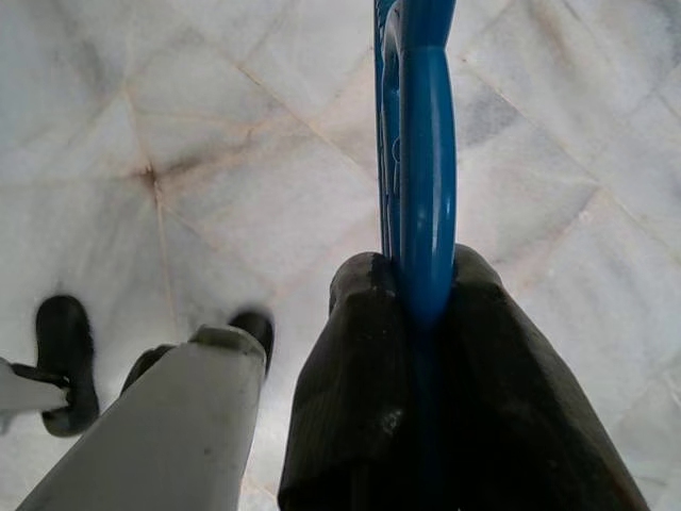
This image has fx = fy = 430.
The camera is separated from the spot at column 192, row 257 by 63.9 centimeters.
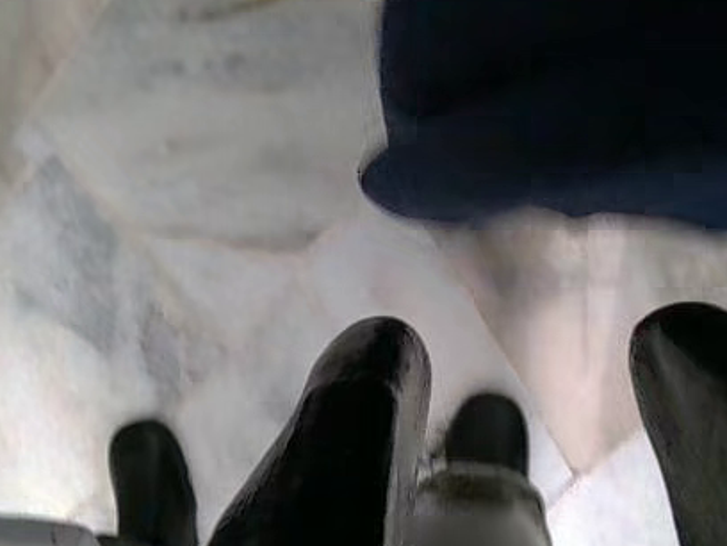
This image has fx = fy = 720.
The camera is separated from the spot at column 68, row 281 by 70.3 centimeters.
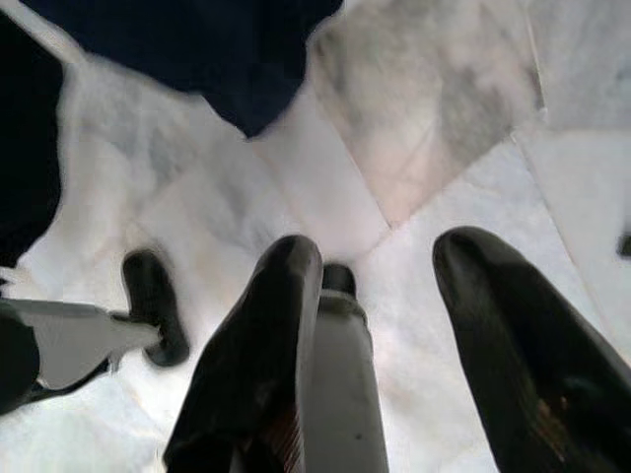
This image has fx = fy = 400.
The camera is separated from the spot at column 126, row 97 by 64.8 centimeters.
